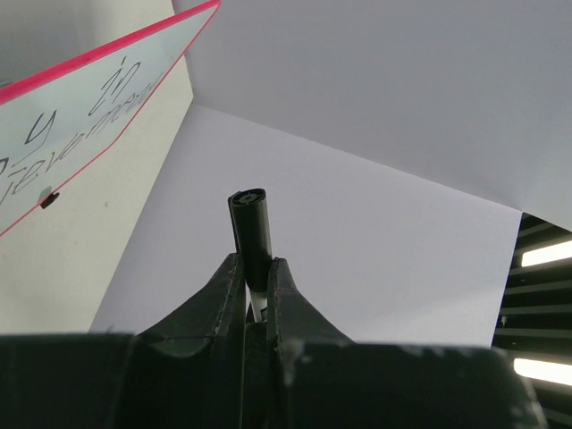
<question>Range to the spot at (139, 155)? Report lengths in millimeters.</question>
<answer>802 millimeters</answer>
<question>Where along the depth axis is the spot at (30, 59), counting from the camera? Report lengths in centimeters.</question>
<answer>43.0 centimeters</answer>
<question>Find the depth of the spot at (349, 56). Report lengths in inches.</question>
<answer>28.8 inches</answer>
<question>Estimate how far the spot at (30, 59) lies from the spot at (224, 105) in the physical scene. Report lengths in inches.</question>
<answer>24.1 inches</answer>
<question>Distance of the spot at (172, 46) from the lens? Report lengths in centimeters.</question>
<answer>42.7 centimeters</answer>
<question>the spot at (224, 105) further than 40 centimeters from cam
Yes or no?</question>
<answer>yes</answer>
